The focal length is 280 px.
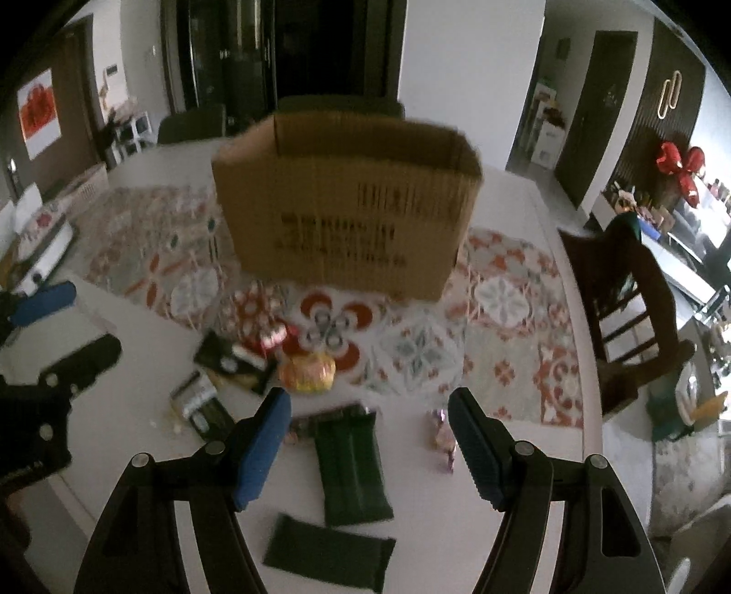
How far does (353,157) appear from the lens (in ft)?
1.01

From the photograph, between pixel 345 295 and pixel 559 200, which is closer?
pixel 345 295

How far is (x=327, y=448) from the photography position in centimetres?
19.0

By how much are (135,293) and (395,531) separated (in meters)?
0.41

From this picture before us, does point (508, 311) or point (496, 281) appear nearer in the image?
point (508, 311)

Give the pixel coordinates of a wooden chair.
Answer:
[640,311]

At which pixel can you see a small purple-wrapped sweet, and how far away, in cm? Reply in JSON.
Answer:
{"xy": [443, 434], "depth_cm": 20.3}

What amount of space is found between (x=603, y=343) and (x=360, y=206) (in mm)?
503

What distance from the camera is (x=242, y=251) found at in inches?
10.87

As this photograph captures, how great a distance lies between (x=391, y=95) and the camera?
1.03 m

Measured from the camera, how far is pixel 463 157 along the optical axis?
24.3 cm

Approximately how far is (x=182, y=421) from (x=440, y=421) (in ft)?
0.75

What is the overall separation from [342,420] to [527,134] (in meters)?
3.89

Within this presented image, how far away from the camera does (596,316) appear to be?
44.1 cm

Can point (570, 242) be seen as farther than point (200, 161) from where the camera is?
No

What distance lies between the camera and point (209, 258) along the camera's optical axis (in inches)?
12.93

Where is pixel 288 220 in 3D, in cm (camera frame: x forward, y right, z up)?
(23.5, -7.3, 8.4)

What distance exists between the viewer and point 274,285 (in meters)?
0.30

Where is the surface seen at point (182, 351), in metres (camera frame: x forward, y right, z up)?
(0.246, -0.196, -0.038)
